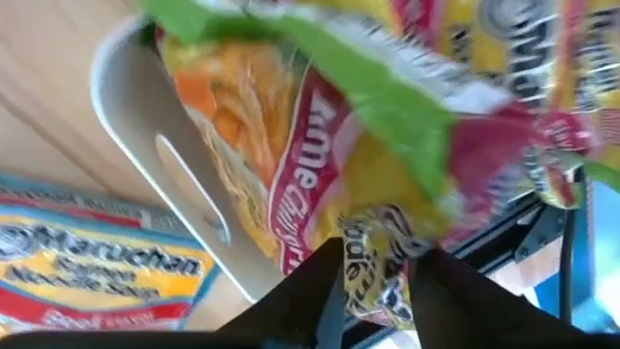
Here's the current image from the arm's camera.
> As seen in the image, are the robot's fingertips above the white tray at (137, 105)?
no
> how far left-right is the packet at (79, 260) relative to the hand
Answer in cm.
left 14.5
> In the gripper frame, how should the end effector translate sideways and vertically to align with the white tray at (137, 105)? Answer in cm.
left 7.7, up 3.8
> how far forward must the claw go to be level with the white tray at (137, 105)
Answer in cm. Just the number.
3.1
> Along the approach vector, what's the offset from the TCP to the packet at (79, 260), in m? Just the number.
0.074
